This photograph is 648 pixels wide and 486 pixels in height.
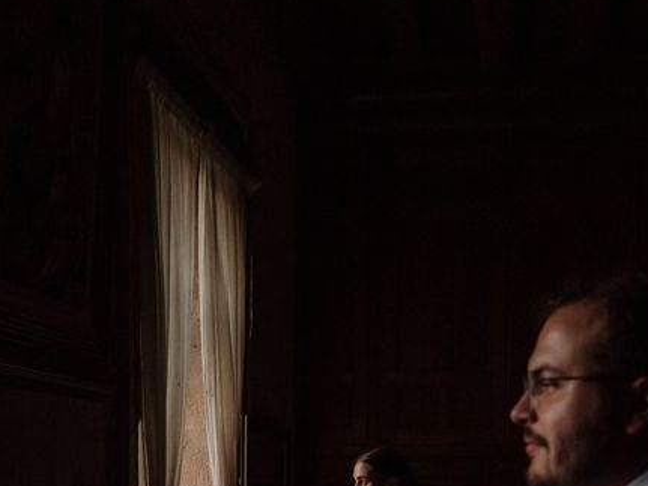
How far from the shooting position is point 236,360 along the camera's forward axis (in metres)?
5.86

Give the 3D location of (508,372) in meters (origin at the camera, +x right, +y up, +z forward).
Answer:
(1.34, -0.94, 8.42)

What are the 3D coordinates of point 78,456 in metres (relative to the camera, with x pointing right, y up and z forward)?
(-0.76, -0.67, 3.68)

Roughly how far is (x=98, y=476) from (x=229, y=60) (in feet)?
9.00

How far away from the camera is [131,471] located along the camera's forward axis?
409 cm

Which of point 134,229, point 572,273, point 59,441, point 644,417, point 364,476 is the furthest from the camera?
point 572,273

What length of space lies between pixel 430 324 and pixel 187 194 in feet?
12.7

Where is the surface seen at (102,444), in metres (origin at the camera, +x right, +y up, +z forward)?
(-0.73, -0.67, 3.92)

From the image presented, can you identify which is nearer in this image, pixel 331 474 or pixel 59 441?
pixel 59 441

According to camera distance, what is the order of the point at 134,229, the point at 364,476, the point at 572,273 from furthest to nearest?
the point at 572,273 → the point at 364,476 → the point at 134,229

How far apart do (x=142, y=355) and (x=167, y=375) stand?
257 millimetres

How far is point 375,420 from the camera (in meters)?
8.50

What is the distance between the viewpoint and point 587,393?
2006 millimetres

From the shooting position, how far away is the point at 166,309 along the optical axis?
447 cm

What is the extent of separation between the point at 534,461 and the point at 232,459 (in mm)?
3736

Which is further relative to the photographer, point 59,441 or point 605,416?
point 59,441

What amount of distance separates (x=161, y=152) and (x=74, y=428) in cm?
135

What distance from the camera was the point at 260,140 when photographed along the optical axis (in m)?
6.92

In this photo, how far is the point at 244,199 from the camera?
6.19 meters

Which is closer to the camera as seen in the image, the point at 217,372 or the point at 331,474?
the point at 217,372

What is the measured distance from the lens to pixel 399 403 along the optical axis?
852 centimetres

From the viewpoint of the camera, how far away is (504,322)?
8.45 metres

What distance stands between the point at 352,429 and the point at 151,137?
4541 millimetres
